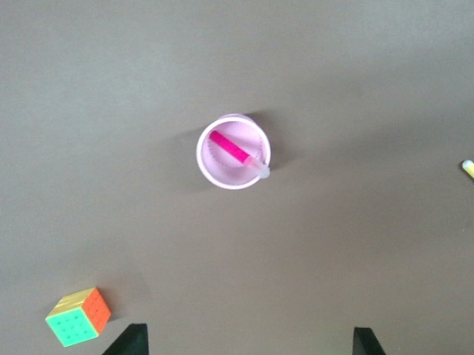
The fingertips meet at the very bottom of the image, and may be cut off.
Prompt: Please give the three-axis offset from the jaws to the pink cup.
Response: 6.8 cm to the left, 9.9 cm up and 35.3 cm forward.

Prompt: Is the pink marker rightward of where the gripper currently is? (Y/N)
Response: N.

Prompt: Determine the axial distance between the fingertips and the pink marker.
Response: 33.5 cm.

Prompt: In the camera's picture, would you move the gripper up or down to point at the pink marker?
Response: Up.

